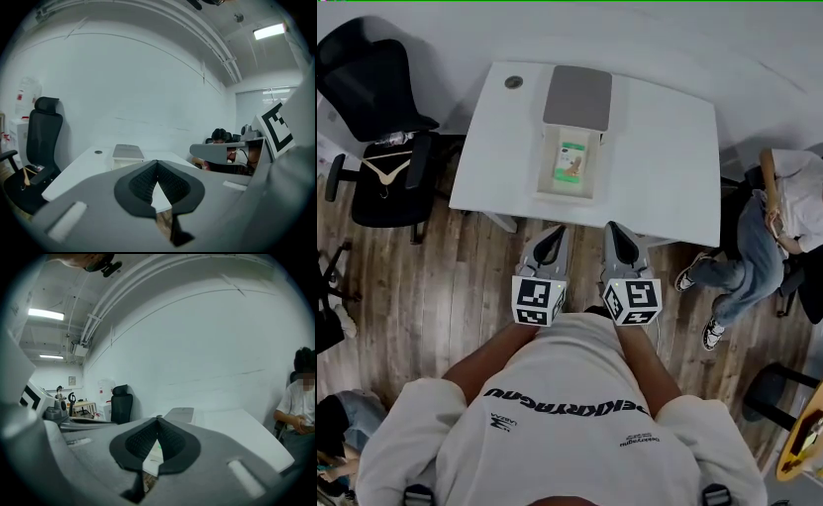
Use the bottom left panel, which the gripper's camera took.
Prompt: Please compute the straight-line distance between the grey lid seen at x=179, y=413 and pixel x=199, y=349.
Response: 60.2 cm

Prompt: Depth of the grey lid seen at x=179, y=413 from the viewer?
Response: 52.3 cm

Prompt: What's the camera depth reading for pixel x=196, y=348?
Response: 64.4 cm

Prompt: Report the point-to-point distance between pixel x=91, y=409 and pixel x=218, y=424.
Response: 400.8 cm

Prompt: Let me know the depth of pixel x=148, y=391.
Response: 92.1 cm

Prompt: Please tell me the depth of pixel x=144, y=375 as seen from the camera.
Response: 95.1 cm

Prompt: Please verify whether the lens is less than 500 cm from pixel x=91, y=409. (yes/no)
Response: yes

